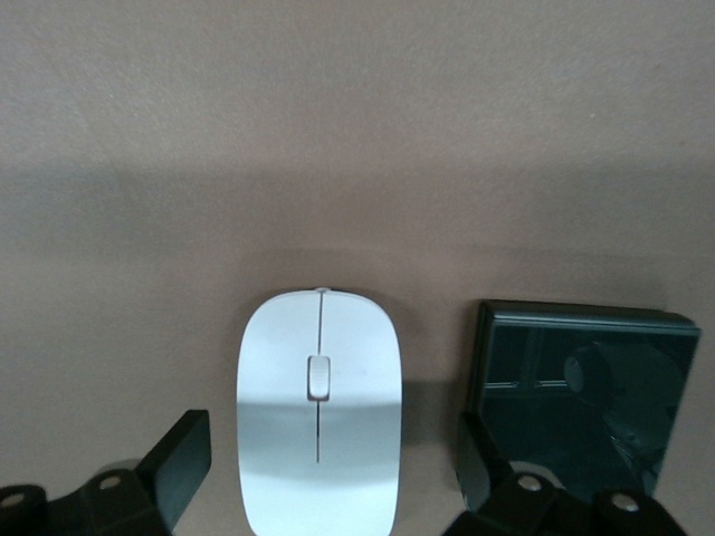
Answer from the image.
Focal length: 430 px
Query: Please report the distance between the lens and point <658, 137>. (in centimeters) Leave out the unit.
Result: 14.1
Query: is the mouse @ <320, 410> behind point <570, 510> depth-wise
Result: Yes.
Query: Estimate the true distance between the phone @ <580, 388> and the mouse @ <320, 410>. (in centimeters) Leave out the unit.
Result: 9.1
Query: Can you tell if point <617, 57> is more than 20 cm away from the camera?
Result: No.
